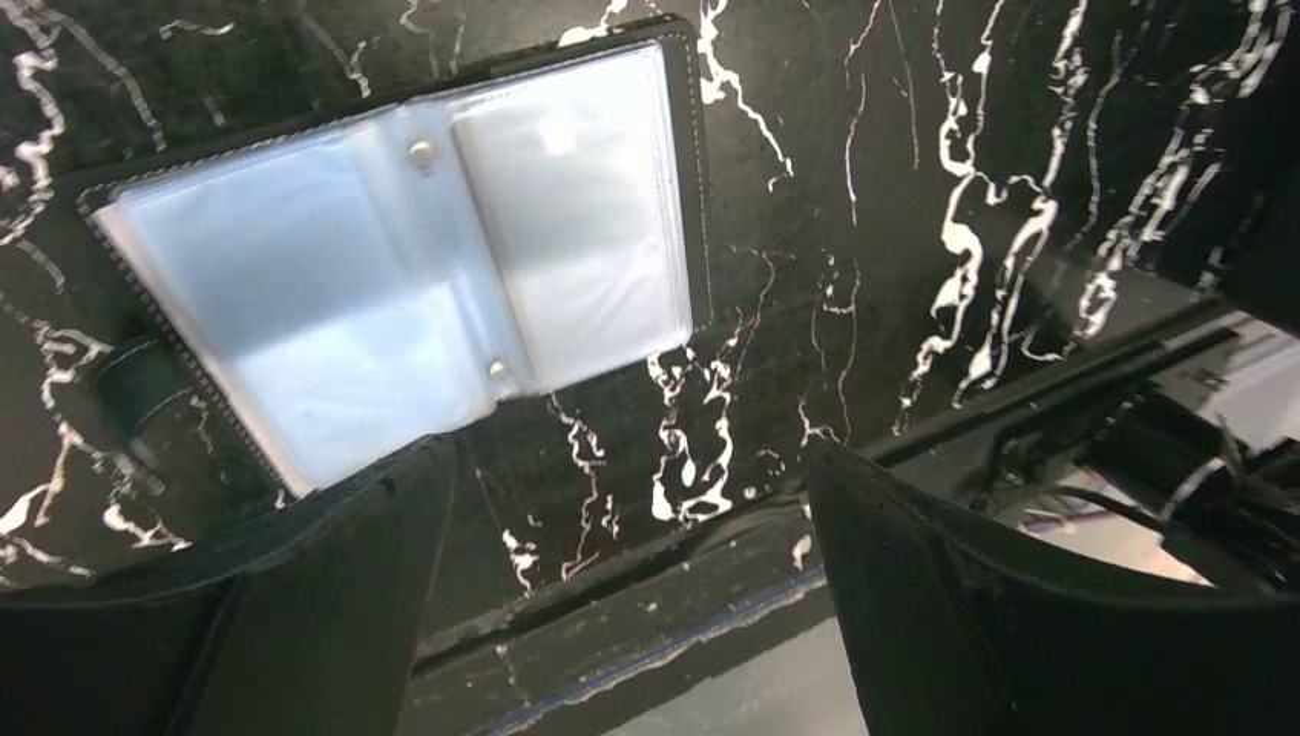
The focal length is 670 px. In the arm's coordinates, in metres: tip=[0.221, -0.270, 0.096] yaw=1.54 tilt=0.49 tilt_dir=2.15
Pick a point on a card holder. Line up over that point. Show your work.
Card holder: pixel (413, 264)
Spot straight below the gripper: (538, 313)
Error right in the picture ~ -0.034 m
Error up in the picture ~ 0.021 m
Picture right, in the arm's axes = (cos(yaw), sin(yaw)) = (cos(1.54), sin(1.54)) = (0.031, 1.000)
Picture up, in the arm's axes = (-sin(yaw), cos(yaw)) = (-1.000, 0.031)
Move = error right * picture right + error up * picture up = -0.034 * (0.031, 1.000) + 0.021 * (-1.000, 0.031) = (-0.022, -0.033) m
New position = tip + move = (0.221, -0.270) + (-0.022, -0.033) = (0.199, -0.303) m
Distance to move = sqrt((-0.022)**2 + (-0.033)**2) = 0.040 m
Lined up already (within 0.02 m)? 0.040 >= 0.02, so no
